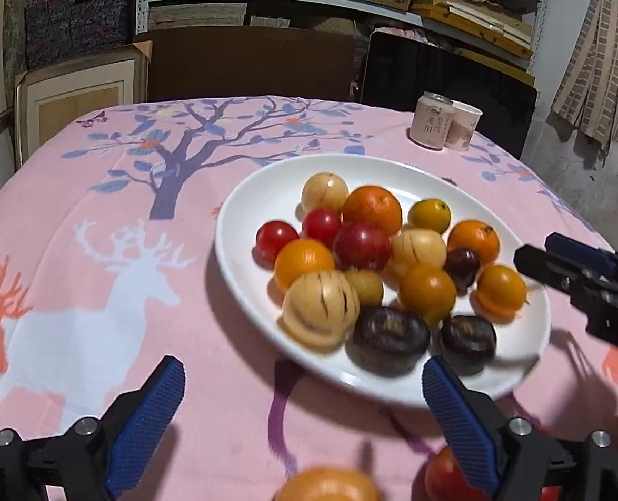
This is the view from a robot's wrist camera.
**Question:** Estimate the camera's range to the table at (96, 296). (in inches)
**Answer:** 6.9 in

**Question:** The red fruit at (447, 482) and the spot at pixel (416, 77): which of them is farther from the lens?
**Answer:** the spot at pixel (416, 77)

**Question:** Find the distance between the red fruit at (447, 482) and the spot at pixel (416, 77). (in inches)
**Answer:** 55.8 in

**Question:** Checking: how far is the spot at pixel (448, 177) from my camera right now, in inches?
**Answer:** 16.7 in

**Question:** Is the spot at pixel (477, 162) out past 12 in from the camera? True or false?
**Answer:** true

